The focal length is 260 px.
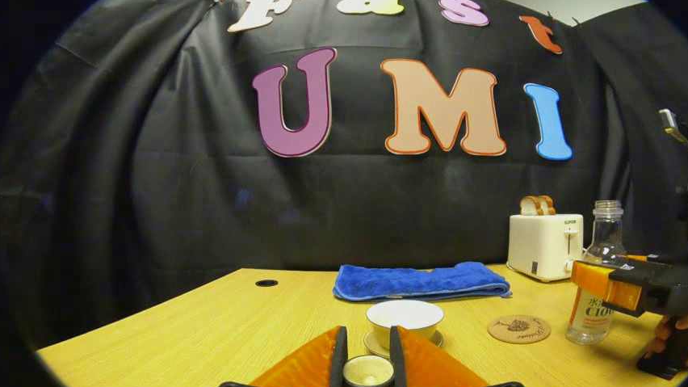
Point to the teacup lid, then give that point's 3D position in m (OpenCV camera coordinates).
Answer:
(368, 372), at (0.008, 0.091, 0.092)

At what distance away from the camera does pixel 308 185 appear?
0.649 m

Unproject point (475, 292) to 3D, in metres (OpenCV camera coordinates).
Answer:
(0.230, 0.198, 0.389)

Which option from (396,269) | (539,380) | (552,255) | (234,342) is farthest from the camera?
(396,269)

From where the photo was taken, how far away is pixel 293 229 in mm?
658

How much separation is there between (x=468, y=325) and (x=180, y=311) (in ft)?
1.490

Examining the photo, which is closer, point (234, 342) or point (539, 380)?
point (539, 380)

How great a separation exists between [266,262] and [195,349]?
1.467 ft

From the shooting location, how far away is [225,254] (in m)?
0.665

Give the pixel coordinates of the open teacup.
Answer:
(405, 321)

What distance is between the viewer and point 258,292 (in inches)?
18.63

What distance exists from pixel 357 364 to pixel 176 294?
2.401ft

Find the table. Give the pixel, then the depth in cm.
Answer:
(193, 339), 24.4 cm

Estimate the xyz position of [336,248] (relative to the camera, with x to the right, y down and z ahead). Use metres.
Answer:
(-0.021, 0.157, 0.650)

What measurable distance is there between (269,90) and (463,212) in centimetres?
62.4

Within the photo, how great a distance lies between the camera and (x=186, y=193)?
62.9 cm

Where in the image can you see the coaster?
(519, 327)

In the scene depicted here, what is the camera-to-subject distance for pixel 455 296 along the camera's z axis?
398 mm

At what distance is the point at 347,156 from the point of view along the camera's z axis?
631 mm

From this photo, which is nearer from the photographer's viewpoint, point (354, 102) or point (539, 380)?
point (539, 380)

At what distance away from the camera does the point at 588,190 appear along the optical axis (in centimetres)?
55.3
